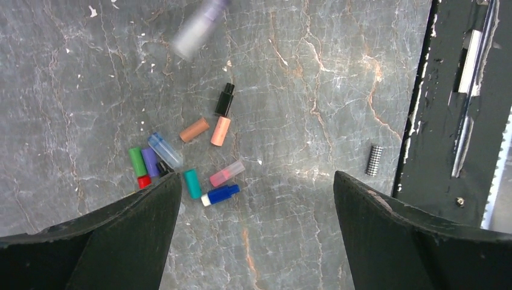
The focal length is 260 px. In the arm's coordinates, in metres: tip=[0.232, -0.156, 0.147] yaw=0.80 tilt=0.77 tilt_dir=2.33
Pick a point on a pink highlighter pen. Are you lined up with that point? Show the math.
Pink highlighter pen: at (235, 168)
Spot straight below the gripper: (252, 149)
Gap right in the picture ≈ -0.019 m
Gap up in the picture ≈ -0.020 m
Picture right, in the arm's axes = (cos(yaw), sin(yaw)) = (cos(0.80), sin(0.80)) = (0.697, 0.717)
Picture up, in the arm's axes = (-sin(yaw), cos(yaw)) = (-0.717, 0.697)
Move = gap right * picture right + gap up * picture up = -0.019 * (0.697, 0.717) + (-0.020) * (-0.717, 0.697) = (0.001, -0.028) m
Target = tip + move = (0.232, -0.156) + (0.001, -0.028) = (0.233, -0.184) m
Distance to move = sqrt(0.001^2 + (-0.028)^2) = 0.028 m
Lined up (within 0.02 m)? 0.028 >= 0.02, so no
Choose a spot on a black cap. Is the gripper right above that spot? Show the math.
Black cap: at (226, 95)
Spot straight below the gripper: (252, 149)
Gap right in the picture ≈ -0.027 m
Gap up in the picture ≈ 0.058 m
Picture right, in the arm's axes = (cos(yaw), sin(yaw)) = (cos(0.80), sin(0.80)) = (0.697, 0.717)
Picture up, in the arm's axes = (-sin(yaw), cos(yaw)) = (-0.717, 0.697)
Move = gap right * picture right + gap up * picture up = -0.027 * (0.697, 0.717) + 0.058 * (-0.717, 0.697) = (-0.060, 0.021) m
Target = tip + move = (0.232, -0.156) + (-0.060, 0.021) = (0.172, -0.135) m
Distance to move = sqrt((-0.060)^2 + 0.021^2) = 0.064 m
Lined up (within 0.02 m)? 0.064 >= 0.02, so no
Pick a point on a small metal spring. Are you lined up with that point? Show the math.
Small metal spring: at (374, 160)
Spot straight below the gripper: (252, 149)
Gap right in the picture ≈ 0.136 m
Gap up in the picture ≈ -0.013 m
Picture right, in the arm's axes = (cos(yaw), sin(yaw)) = (cos(0.80), sin(0.80)) = (0.697, 0.717)
Picture up, in the arm's axes = (-sin(yaw), cos(yaw)) = (-0.717, 0.697)
Move = gap right * picture right + gap up * picture up = 0.136 * (0.697, 0.717) + (-0.013) * (-0.717, 0.697) = (0.104, 0.088) m
Target = tip + move = (0.232, -0.156) + (0.104, 0.088) = (0.336, -0.068) m
Distance to move = sqrt(0.104^2 + 0.088^2) = 0.136 m
Lined up (within 0.02 m)? 0.136 >= 0.02, so no
